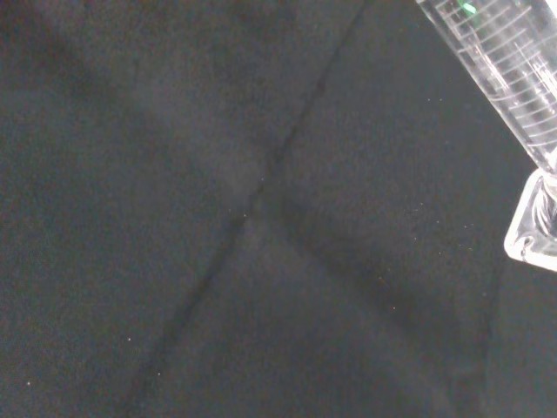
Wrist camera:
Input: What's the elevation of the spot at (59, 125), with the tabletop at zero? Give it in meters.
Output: It's 0.000 metres up.
